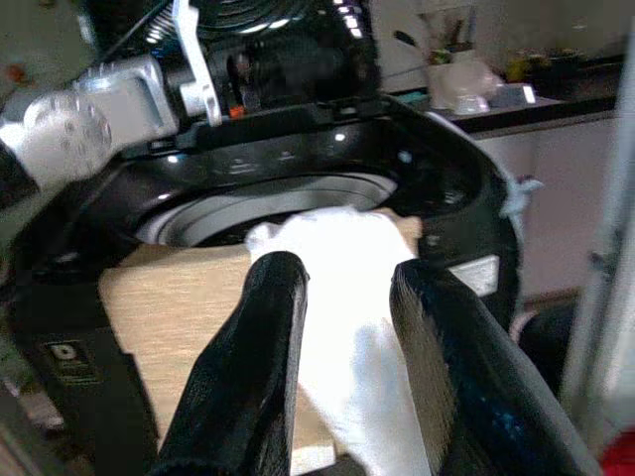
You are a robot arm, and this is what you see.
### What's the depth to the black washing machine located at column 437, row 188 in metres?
0.502 m

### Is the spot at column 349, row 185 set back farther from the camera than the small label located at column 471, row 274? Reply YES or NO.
YES

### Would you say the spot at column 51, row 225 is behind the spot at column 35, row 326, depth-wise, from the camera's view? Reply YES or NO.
YES

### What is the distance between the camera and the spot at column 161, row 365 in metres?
0.455 m

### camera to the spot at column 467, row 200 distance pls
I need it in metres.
0.455 m

